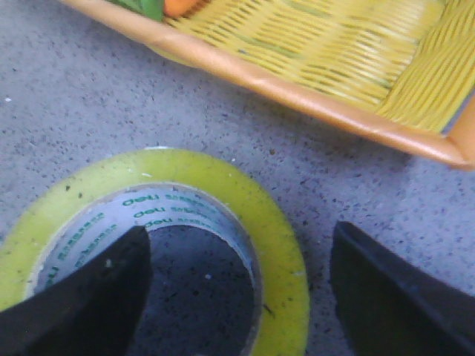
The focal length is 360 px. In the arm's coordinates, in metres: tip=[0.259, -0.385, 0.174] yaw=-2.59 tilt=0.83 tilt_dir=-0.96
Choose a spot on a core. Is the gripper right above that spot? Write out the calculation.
Core: pixel (71, 248)
Going straight down, the gripper lands at: (239, 291)
Error right in the image ≈ -0.061 m
Error up in the image ≈ 0.008 m
Image right, in the arm's axes = (cos(yaw), sin(yaw)) = (cos(-2.59), sin(-2.59)) = (-0.852, -0.524)
Image up, in the arm's axes = (-sin(yaw), cos(yaw)) = (0.524, -0.852)
Move = error right × image right + error up × image up = -0.061 × (-0.852, -0.524) + 0.008 × (0.524, -0.852) = (0.056, 0.025) m
New position = tip + move = (0.259, -0.385) + (0.056, 0.025) = (0.315, -0.360) m
Length of the move = √(0.056² + 0.025²) = 0.061 m
Lined up (within 0.02 m)? 0.061 ≥ 0.02, so no
